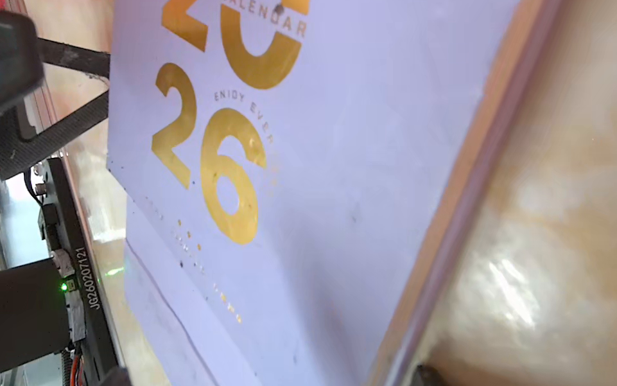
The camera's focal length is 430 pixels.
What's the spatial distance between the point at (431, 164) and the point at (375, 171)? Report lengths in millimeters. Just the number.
12

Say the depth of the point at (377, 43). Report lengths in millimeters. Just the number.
80

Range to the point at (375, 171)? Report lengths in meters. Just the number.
0.088

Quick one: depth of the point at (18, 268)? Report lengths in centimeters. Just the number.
28.7

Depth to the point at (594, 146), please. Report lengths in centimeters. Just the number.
7.1

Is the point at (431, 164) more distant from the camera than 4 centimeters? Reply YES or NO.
YES

